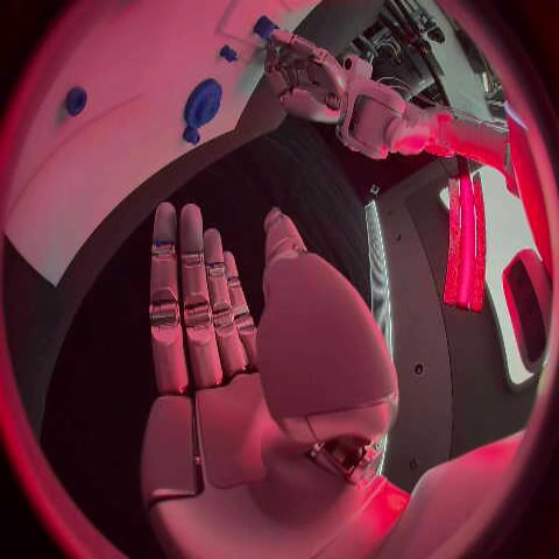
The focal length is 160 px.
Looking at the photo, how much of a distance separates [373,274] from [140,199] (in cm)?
237.9

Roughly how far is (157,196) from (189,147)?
0.088 metres

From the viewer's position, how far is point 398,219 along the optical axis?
1.942 m

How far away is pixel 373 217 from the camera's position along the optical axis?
2.397m

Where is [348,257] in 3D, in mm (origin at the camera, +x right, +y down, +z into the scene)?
(789, -179, 1587)

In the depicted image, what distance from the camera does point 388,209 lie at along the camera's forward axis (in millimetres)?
2187

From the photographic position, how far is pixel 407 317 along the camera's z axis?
1355mm

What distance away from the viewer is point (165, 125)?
125 millimetres

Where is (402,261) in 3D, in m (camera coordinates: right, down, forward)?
(1.660, -0.181, 1.664)

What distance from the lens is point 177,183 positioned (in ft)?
0.844

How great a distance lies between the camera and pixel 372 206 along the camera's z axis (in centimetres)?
251.9

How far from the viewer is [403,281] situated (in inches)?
61.30

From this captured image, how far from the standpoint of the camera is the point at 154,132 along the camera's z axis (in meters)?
0.116

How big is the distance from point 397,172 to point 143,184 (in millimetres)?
3414

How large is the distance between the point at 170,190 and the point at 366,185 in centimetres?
316.3

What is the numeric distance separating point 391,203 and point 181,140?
10.061 ft

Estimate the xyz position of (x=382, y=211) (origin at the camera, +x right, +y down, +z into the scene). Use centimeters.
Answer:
(186.2, -94.1, 227.6)

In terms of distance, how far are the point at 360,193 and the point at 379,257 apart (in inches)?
47.86
